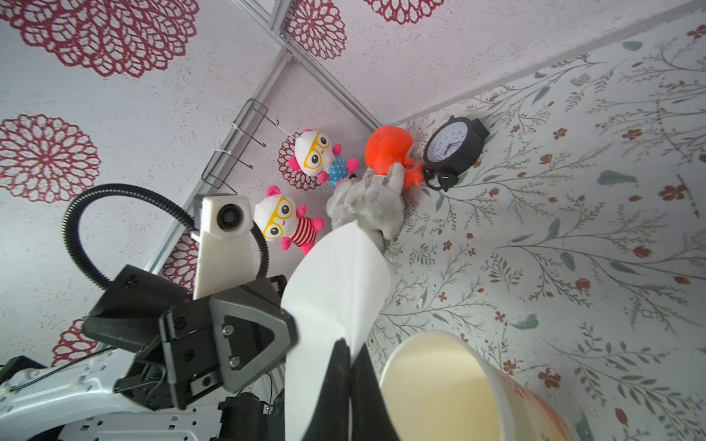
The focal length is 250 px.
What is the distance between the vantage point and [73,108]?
52.4 centimetres

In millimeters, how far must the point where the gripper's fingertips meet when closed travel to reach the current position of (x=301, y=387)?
67

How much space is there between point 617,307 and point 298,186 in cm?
70.2

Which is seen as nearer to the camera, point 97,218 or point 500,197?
point 500,197

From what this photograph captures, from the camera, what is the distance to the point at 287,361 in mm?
153

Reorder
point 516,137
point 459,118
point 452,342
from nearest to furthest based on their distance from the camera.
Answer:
1. point 452,342
2. point 516,137
3. point 459,118

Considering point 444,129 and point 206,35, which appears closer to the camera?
point 444,129

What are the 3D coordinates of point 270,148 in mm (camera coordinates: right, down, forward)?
(-234, -185, 724)

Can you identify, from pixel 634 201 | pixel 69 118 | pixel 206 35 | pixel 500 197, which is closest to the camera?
pixel 634 201

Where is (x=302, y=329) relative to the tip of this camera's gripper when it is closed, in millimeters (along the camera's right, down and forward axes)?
(-29, 11, 49)

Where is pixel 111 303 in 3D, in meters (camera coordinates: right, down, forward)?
(-0.191, 0.065, 0.197)

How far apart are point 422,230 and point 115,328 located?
0.430 m

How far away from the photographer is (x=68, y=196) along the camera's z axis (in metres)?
0.527

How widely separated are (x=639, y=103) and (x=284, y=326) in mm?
445

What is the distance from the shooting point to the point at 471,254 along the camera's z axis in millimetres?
367

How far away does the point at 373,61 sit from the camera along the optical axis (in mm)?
652

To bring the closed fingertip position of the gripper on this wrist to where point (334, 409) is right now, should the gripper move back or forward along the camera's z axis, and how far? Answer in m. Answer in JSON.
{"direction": "back", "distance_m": 0.032}

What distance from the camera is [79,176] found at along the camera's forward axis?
535 millimetres

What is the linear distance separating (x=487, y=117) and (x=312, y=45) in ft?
1.722

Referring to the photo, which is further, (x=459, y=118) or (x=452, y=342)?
(x=459, y=118)

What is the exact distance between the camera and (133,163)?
0.580 meters

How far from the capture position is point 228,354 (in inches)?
6.90

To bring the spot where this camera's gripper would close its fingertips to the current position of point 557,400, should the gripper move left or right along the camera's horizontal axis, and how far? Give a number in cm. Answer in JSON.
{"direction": "right", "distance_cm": 19.4}

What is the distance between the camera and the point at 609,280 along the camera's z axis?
0.241 metres

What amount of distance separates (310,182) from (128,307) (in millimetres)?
617

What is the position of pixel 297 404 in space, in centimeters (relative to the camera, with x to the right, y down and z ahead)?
(-3.0, 10.1, 14.2)

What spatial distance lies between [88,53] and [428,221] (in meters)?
0.793
